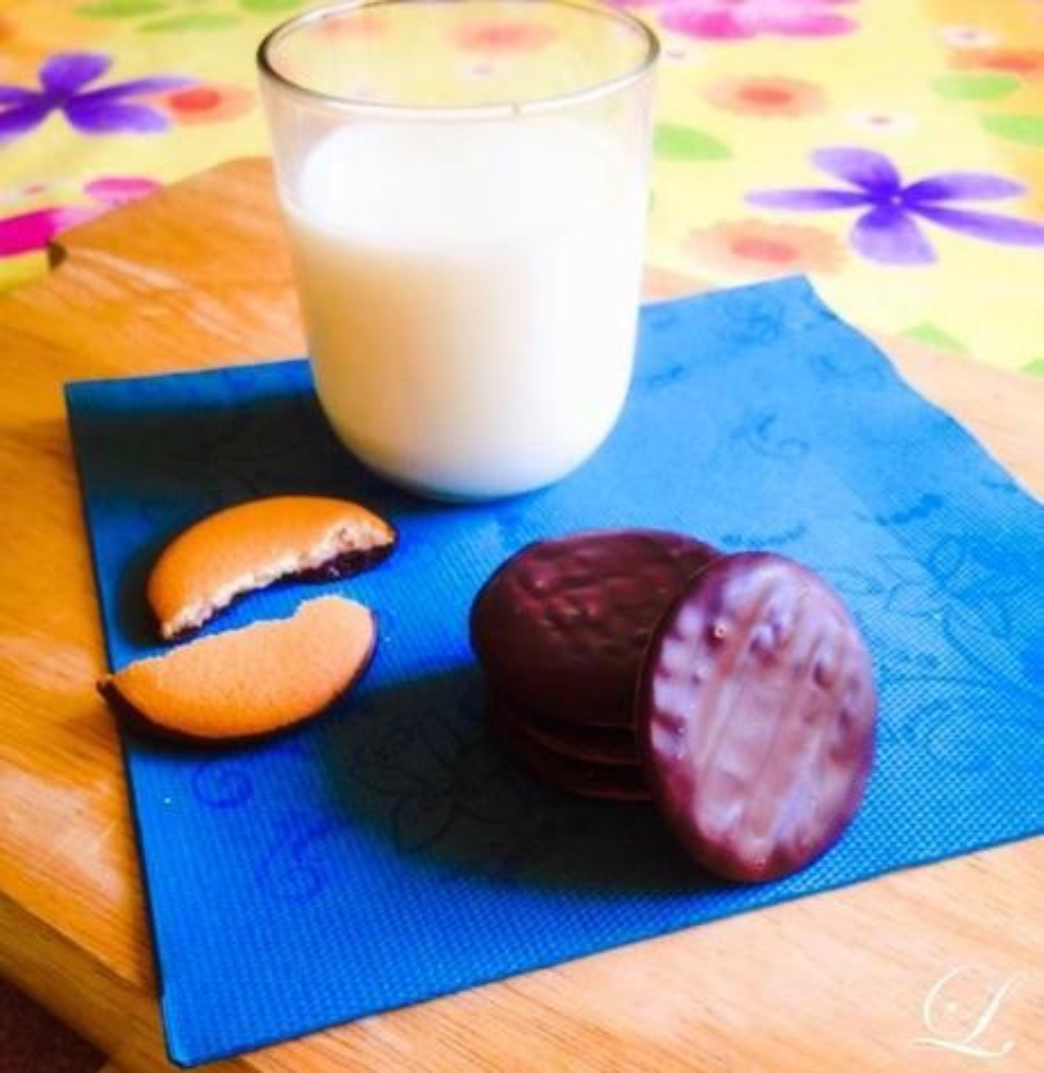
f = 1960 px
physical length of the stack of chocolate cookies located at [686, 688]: 7.4 centimeters
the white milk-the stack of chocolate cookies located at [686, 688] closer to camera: the stack of chocolate cookies
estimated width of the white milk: 7.4 centimeters
